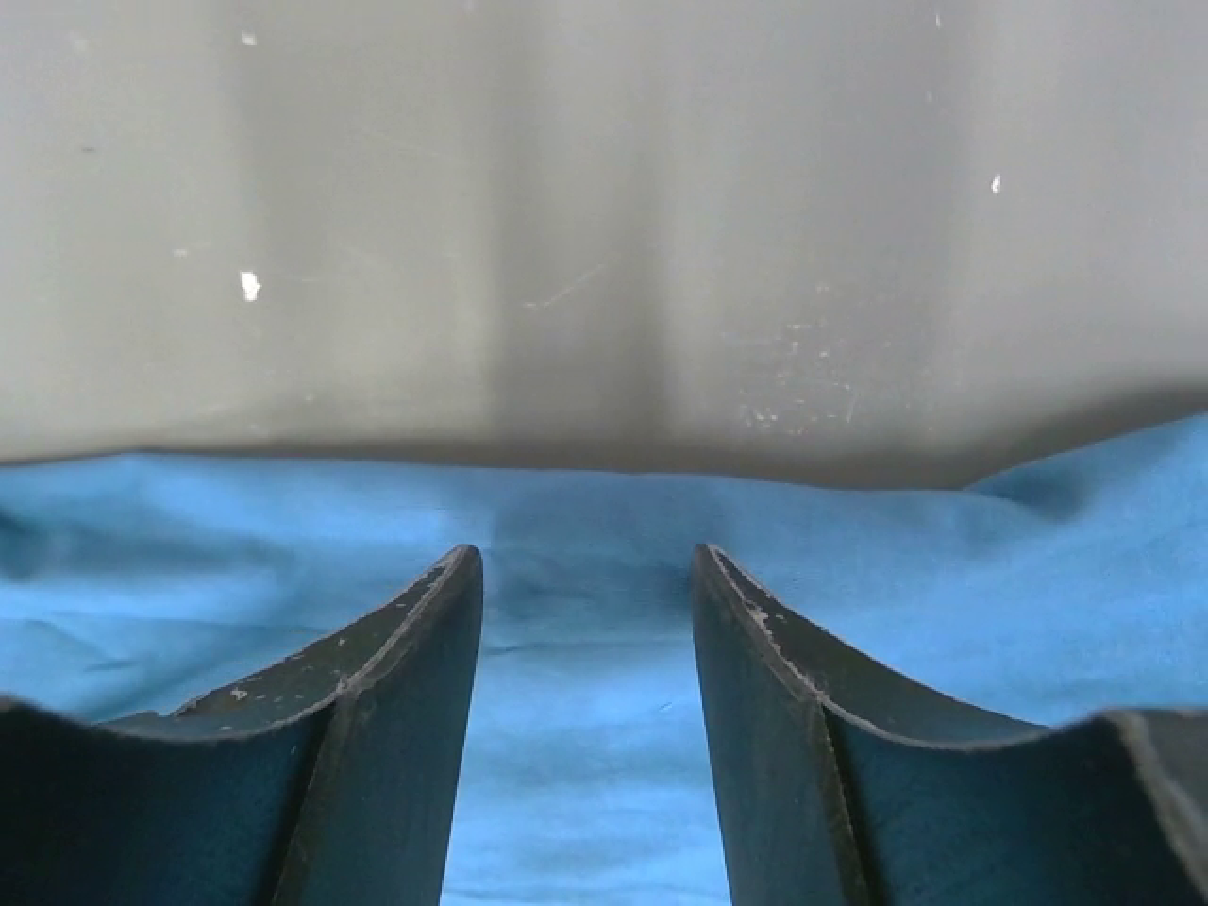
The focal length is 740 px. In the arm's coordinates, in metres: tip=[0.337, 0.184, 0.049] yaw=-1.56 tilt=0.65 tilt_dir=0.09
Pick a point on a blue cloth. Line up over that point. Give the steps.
Blue cloth: pixel (1039, 593)
Going straight down, the gripper lands at: (591, 526)
Gap right in the picture: about 0.105 m
Gap up in the picture: about -0.015 m
Picture right, in the arm's axes = (cos(yaw), sin(yaw)) = (cos(-1.56), sin(-1.56)) = (0.011, -1.000)
Picture up, in the arm's axes = (-sin(yaw), cos(yaw)) = (1.000, 0.011)
Move = gap right * picture right + gap up * picture up = 0.105 * (0.011, -1.000) + (-0.015) * (1.000, 0.011) = (-0.014, -0.105) m
Goal = tip + move = (0.337, 0.184) + (-0.014, -0.105) = (0.323, 0.079) m
Distance to move = sqrt((-0.014)^2 + (-0.105)^2) = 0.106 m
Lined up before the move (within 0.02 m)? 0.106 >= 0.02, so no
